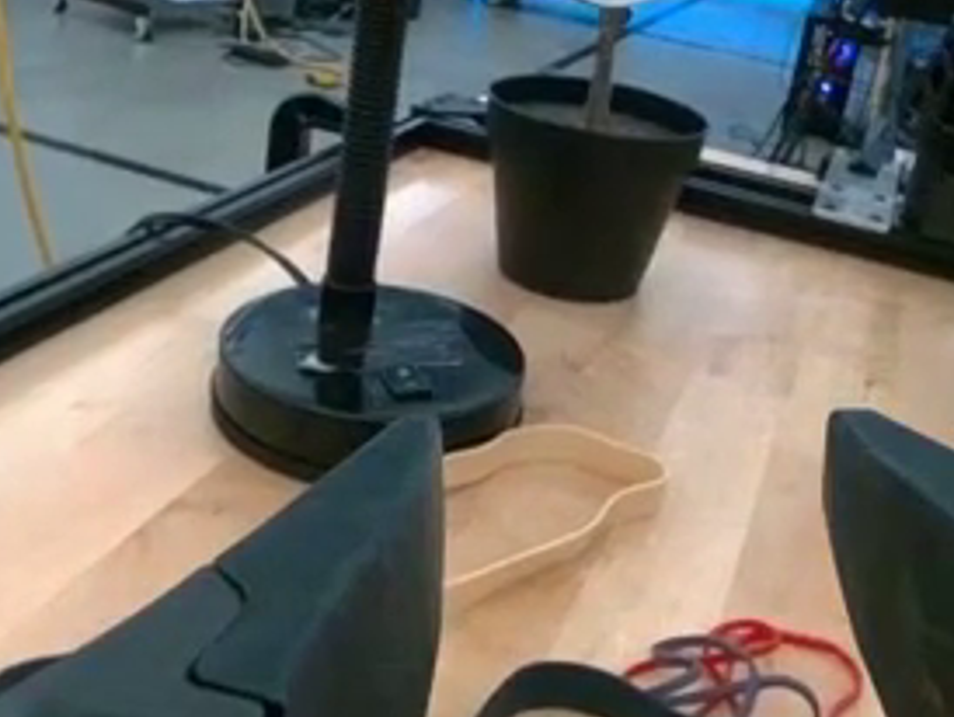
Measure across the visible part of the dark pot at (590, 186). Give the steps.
Physical span ≈ 9.3 cm
Edges: (497, 174), (672, 207)
Span in the image = √((672 - 497)² + (207 - 174)²) = 178 px
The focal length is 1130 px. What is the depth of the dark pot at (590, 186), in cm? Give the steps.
Depth = focal length · physical span / span in the image = 1130 · 9.3 / 178 = 59.0 cm
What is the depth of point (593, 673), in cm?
32.7
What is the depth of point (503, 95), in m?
0.626
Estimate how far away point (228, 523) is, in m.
0.382
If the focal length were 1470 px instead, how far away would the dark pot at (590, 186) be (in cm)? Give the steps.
Depth = focal length · physical span / span in the image = 1470 · 9.3 / 178 = 76.8 cm
